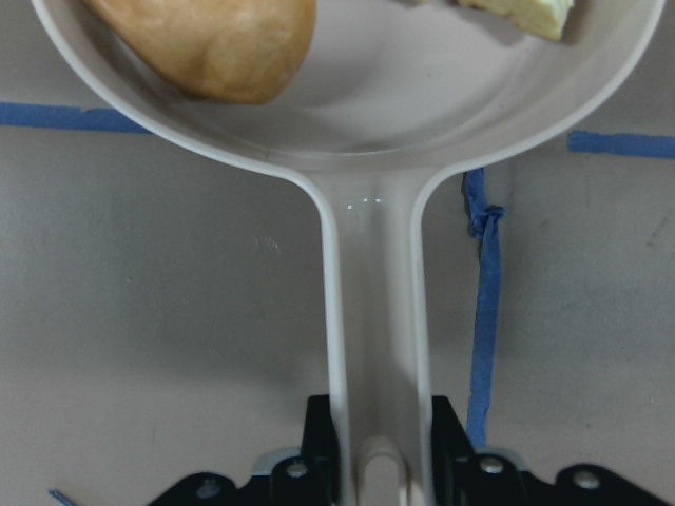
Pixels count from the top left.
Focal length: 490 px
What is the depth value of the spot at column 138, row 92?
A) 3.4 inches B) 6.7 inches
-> B)
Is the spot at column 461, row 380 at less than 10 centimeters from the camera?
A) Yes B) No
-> B)
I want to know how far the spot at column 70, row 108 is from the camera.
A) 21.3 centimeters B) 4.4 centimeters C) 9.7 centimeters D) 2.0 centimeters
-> A)
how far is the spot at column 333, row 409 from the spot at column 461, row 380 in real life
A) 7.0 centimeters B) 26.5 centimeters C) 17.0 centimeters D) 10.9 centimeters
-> D)
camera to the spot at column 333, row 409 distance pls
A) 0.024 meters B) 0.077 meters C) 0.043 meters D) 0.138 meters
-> D)
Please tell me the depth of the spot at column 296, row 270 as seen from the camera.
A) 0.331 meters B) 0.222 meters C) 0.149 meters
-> B)
